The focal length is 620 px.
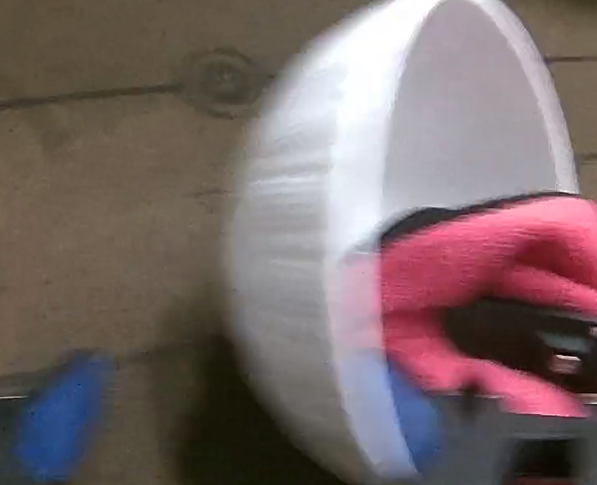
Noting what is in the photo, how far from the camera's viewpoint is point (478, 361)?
0.163 meters

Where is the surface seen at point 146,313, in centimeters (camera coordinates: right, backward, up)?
(-4.6, -18.6, -2.2)

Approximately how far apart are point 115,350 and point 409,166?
0.335 ft

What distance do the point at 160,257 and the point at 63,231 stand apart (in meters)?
0.034

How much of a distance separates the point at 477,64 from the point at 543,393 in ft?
0.307

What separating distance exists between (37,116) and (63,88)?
19mm

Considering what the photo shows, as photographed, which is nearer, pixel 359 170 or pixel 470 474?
pixel 470 474

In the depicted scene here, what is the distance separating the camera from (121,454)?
0.503 ft

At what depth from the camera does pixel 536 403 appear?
0.147m

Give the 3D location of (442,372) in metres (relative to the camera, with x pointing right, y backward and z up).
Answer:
(0.039, -0.162, -0.035)

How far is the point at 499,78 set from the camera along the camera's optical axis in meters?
0.176

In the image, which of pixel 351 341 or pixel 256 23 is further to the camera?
pixel 256 23

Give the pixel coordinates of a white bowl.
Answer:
(305,204)

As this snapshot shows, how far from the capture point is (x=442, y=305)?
168 mm

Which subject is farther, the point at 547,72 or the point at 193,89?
the point at 547,72

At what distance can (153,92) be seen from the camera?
254mm

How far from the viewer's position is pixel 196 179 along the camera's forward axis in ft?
0.762

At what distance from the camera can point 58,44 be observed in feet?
0.818
